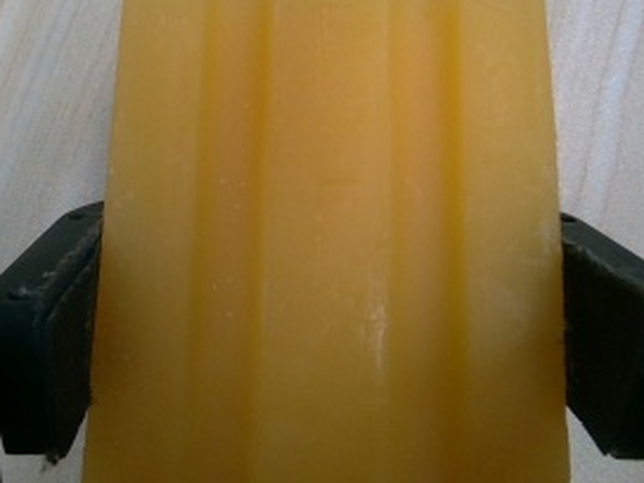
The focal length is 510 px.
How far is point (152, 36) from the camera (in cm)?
8.8
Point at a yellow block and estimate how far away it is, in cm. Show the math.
Pixel: (332, 311)
Edges: (107, 228), (557, 228)
Span in pixels = 557 - 107 = 450 px
Actual span ≈ 6.4 cm
Distance from the camera = focal length · actual span / span in pixels = 510 · 6.4 / 450 = 7.3 cm
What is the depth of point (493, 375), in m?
0.069
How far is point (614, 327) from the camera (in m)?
0.068
